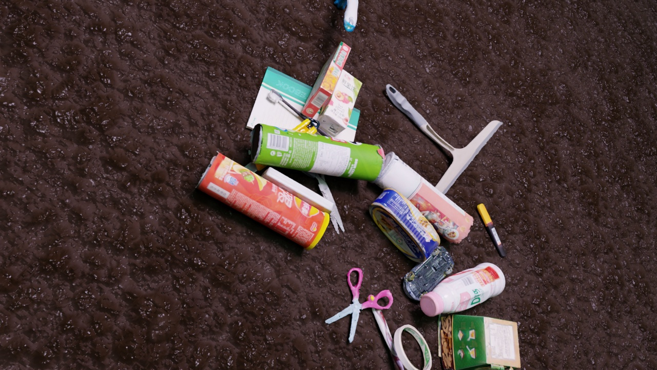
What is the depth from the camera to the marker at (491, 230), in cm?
102.5
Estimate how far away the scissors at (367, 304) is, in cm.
81.9
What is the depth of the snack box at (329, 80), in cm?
90.3
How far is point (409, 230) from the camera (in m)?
0.862
